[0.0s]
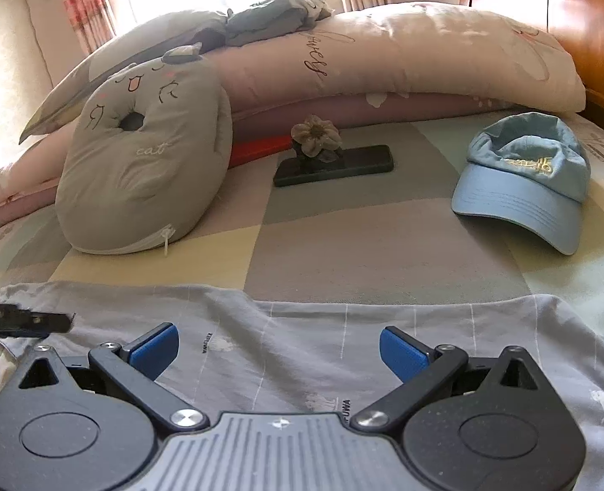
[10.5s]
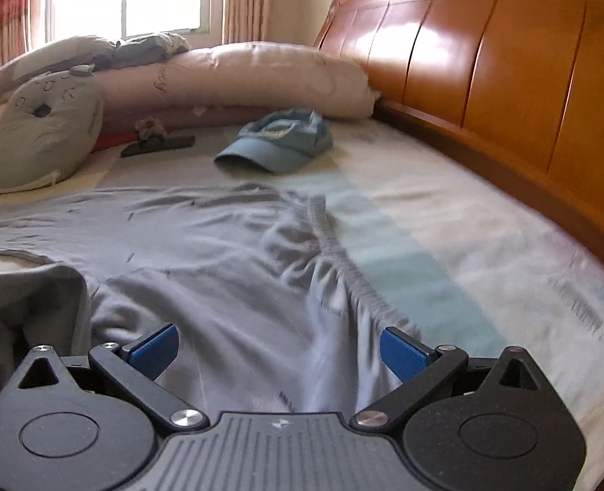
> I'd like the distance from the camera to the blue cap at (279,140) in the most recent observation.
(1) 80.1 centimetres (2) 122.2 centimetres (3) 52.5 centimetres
(3) 52.5 centimetres
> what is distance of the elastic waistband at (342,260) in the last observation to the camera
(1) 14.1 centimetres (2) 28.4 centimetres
(2) 28.4 centimetres
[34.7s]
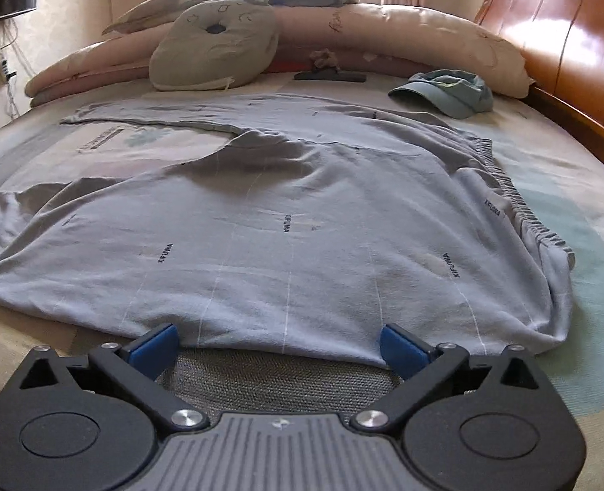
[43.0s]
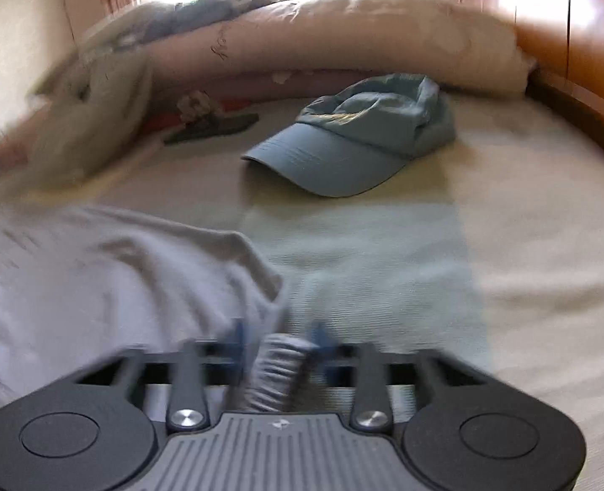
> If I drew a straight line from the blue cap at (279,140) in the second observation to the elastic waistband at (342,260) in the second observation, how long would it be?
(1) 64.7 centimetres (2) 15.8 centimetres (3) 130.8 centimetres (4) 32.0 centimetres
(4) 32.0 centimetres
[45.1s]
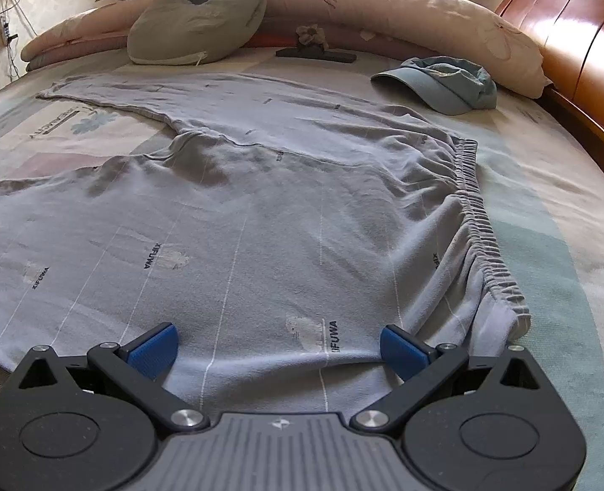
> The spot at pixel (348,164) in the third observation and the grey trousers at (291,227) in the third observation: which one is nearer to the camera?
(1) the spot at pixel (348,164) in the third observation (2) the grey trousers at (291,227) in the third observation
(2) the grey trousers at (291,227) in the third observation
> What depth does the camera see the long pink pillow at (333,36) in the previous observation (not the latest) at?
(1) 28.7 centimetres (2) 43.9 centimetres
(2) 43.9 centimetres
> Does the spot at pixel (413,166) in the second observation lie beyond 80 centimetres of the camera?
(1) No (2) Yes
(1) No
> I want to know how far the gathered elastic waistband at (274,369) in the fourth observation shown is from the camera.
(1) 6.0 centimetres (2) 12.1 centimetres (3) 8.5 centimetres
(2) 12.1 centimetres
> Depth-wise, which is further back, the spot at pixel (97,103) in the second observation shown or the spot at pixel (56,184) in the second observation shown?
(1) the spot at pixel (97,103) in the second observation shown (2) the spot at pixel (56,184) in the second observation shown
(1) the spot at pixel (97,103) in the second observation shown
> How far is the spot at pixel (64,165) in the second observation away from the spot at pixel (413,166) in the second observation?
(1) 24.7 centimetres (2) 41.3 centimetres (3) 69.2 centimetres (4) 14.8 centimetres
(3) 69.2 centimetres
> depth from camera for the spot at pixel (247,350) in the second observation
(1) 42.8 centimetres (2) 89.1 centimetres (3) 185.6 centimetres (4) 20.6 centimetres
(4) 20.6 centimetres
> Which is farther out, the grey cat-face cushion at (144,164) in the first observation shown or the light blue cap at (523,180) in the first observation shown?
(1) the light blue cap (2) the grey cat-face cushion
(2) the grey cat-face cushion
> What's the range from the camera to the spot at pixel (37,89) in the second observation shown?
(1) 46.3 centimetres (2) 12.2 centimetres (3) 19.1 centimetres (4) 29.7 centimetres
(1) 46.3 centimetres
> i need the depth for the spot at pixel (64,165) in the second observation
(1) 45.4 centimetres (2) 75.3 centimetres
(1) 45.4 centimetres
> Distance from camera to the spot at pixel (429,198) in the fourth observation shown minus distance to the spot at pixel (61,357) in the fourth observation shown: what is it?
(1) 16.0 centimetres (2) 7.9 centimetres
(2) 7.9 centimetres
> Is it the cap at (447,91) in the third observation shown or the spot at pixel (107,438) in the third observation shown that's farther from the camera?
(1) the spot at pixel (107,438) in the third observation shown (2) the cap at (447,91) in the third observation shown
(2) the cap at (447,91) in the third observation shown
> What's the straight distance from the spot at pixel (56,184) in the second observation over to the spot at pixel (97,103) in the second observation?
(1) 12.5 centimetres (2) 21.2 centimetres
(2) 21.2 centimetres
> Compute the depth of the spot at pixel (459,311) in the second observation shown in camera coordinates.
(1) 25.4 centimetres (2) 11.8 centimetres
(1) 25.4 centimetres
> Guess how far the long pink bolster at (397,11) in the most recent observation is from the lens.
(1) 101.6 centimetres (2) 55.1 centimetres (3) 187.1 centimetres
(2) 55.1 centimetres
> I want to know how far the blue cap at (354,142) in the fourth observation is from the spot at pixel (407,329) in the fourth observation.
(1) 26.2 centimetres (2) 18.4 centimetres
(2) 18.4 centimetres
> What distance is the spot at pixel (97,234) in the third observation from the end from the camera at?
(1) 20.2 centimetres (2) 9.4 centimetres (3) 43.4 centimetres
(1) 20.2 centimetres
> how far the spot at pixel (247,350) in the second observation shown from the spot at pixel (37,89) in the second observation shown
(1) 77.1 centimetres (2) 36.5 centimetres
(1) 77.1 centimetres
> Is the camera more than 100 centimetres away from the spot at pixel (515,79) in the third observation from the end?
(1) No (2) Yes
(1) No
